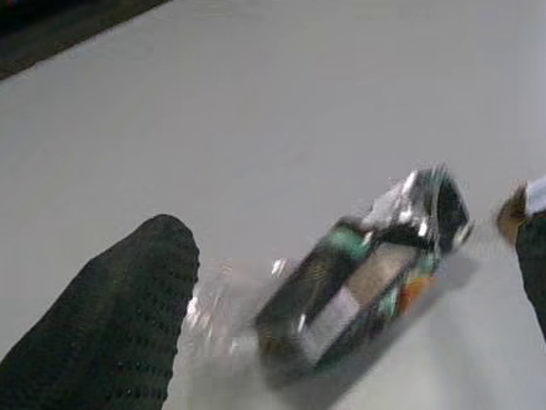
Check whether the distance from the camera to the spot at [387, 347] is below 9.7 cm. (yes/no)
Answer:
no
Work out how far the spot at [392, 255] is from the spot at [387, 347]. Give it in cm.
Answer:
4
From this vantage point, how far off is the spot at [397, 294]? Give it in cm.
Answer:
20
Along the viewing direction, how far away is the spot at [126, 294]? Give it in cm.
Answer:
7
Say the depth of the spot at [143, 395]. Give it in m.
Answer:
0.08
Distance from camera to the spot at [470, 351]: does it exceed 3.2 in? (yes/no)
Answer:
yes
